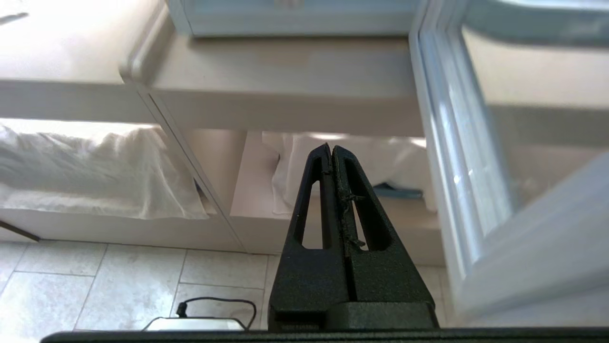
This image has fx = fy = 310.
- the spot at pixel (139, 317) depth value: 43.6in
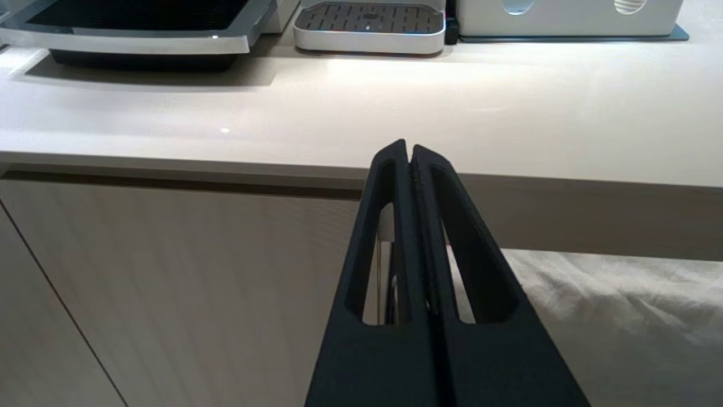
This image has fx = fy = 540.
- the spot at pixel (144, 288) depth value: 25.8in
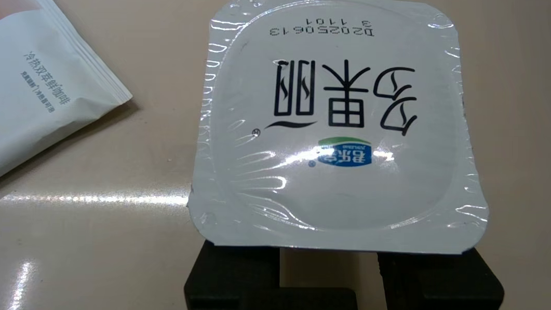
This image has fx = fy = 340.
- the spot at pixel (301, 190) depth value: 3.0in
